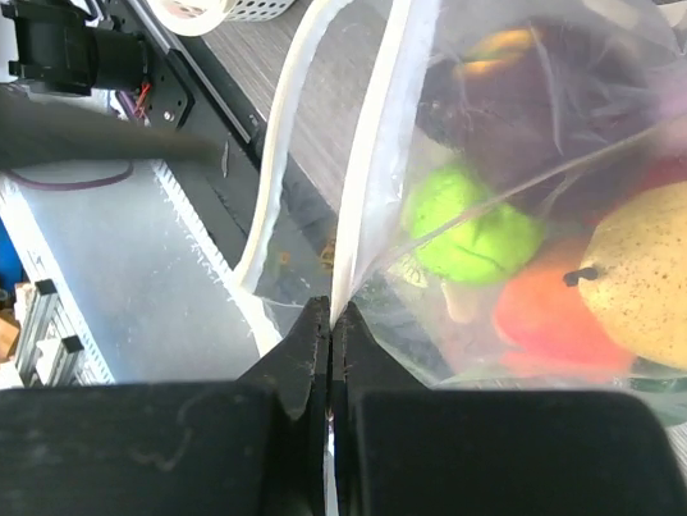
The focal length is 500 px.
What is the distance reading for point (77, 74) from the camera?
0.47 metres

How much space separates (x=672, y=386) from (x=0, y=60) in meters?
0.55

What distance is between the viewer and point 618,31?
0.27m

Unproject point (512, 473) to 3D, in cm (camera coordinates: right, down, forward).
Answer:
(1.1, 1.4, 3.2)

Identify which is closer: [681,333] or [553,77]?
[681,333]

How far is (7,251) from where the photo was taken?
3056 mm

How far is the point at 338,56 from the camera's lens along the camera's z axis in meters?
0.40

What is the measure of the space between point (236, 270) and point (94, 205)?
1.170 feet

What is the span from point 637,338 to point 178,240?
1.582 ft

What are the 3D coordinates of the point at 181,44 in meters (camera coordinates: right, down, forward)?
(-0.176, -0.231, 0.536)

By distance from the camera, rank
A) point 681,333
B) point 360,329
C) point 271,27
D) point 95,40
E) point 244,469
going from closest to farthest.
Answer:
point 244,469 < point 360,329 < point 681,333 < point 271,27 < point 95,40

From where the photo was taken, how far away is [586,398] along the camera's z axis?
3.5 centimetres

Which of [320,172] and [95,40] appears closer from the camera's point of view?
[320,172]

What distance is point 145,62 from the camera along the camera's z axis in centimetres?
54.2

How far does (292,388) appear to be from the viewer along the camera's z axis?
8.1 centimetres

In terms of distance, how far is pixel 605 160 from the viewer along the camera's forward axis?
259mm

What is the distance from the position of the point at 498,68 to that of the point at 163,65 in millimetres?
449

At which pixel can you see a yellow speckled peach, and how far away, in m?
[668, 283], 0.215 m

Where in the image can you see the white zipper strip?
(375, 110)

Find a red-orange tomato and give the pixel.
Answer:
(560, 316)
